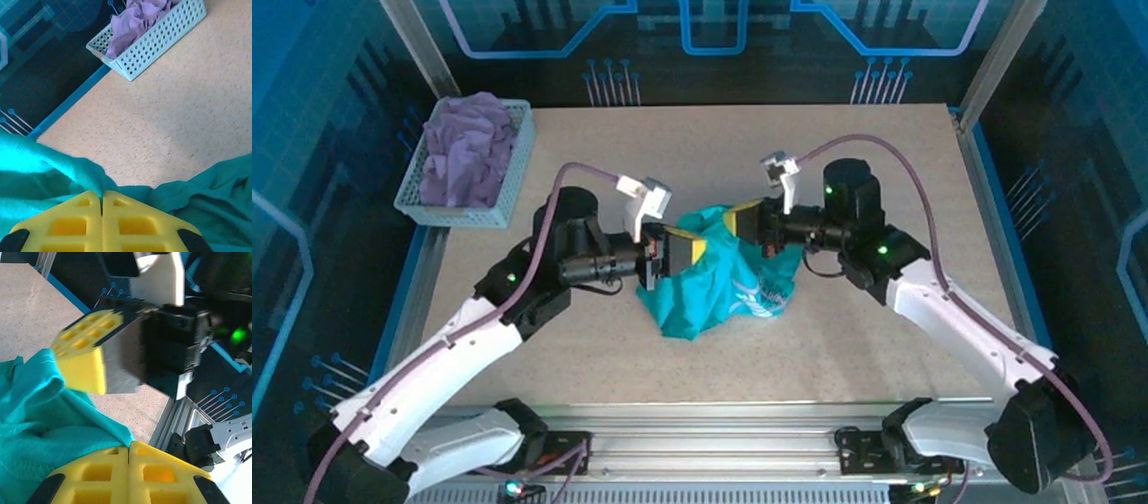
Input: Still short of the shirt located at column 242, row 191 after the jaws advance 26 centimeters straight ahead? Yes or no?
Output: No
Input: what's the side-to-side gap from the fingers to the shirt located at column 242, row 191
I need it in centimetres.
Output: 17.4 centimeters right
